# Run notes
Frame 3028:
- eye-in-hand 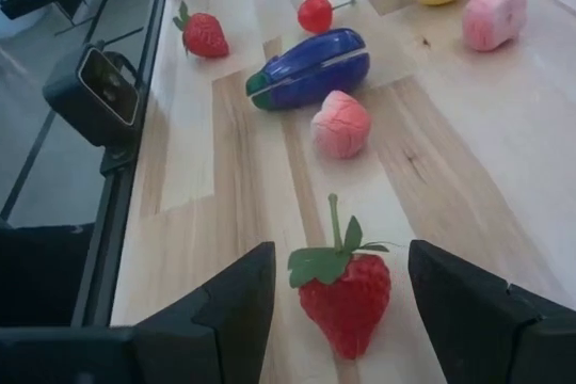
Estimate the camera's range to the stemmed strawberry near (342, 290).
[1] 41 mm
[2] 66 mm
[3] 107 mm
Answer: 3
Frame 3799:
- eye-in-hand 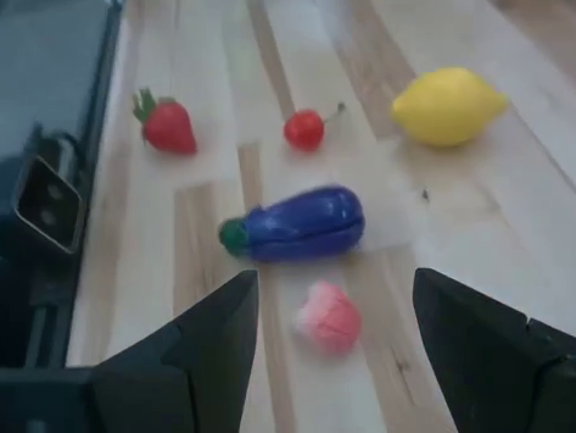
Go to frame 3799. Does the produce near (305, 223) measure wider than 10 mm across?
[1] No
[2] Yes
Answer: 2
